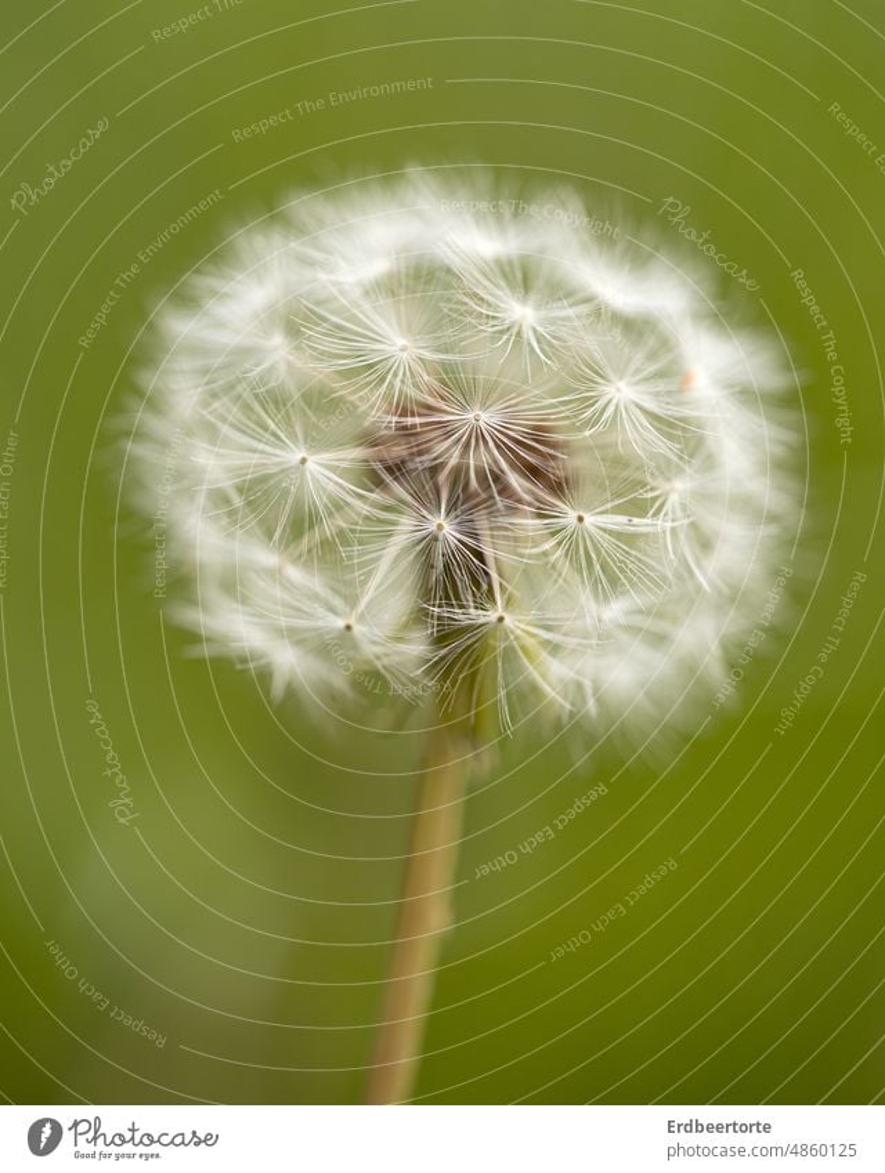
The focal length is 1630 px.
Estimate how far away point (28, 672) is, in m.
0.125
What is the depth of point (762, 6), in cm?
12.9
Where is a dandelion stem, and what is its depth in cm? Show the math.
Location: (421, 913)
Endpoints: (390, 1101), (454, 723)
Apparent size = sqrt((454 - 390)**2 + (1101 - 723)**2) = 383 px
Real size ~ 2.5 cm
Distance from the camera = focal length * real size / apparent size = 1630 * 2.5 / 383 = 10.6 cm
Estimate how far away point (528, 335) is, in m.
0.106
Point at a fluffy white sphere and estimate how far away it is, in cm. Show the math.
Location: (465, 456)
Endpoints: (150, 379), (786, 533)
Apparent size = sqrt((786 - 150)**2 + (533 - 379)**2) = 654 px
Real size ~ 4.4 cm
Distance from the camera = focal length * real size / apparent size = 1630 * 4.4 / 654 = 11.0 cm
